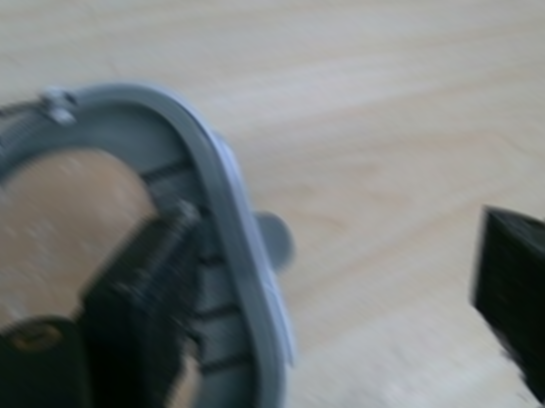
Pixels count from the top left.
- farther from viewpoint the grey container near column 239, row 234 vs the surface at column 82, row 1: the surface at column 82, row 1
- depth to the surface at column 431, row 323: 0.235 metres
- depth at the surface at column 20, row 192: 0.145 metres
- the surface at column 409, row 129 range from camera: 0.254 metres
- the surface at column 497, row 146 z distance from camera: 0.272 metres
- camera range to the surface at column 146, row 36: 0.219 metres
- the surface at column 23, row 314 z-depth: 0.140 metres
